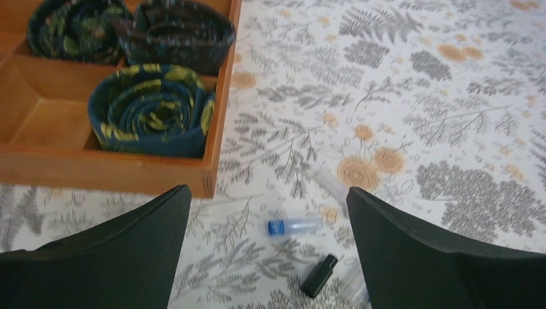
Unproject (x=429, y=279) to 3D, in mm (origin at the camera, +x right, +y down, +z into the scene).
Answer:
(42, 33, 74)

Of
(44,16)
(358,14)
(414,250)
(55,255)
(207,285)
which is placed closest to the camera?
(55,255)

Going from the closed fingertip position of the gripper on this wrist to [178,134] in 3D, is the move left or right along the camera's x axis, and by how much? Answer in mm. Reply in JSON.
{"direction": "left", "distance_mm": 60}

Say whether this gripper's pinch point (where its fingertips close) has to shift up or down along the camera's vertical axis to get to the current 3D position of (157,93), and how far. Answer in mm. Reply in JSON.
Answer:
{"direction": "up", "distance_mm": 71}

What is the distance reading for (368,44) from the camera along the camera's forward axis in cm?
38.5

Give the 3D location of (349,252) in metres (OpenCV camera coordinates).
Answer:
(0.060, 0.075, 0.218)

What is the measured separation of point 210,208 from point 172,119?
77mm

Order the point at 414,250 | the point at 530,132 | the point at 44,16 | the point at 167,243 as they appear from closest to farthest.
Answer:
the point at 414,250, the point at 167,243, the point at 44,16, the point at 530,132

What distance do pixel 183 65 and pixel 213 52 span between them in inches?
1.04

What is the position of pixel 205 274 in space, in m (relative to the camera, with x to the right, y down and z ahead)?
(-0.048, 0.083, 0.194)

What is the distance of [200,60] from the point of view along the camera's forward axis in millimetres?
226

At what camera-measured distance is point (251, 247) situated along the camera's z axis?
20.9 centimetres

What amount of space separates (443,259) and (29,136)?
0.987 feet

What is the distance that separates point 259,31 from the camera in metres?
0.367

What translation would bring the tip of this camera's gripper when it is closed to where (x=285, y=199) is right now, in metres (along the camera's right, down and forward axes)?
(0.012, 0.017, 0.086)

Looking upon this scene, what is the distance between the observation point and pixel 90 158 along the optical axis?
0.586ft

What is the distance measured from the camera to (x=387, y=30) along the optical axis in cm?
41.5

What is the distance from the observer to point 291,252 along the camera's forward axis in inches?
8.34

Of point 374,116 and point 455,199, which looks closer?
point 455,199

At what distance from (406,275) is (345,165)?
0.182m

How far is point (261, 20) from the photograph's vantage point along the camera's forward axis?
1.250 feet

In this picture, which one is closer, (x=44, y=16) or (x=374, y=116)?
(x=44, y=16)

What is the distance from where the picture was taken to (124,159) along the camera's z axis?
0.591ft

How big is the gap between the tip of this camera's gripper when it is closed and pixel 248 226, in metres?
0.080

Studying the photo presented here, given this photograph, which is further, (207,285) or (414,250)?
(207,285)

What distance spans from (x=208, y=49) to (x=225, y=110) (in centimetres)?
6.1

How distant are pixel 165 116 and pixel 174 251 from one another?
0.430ft
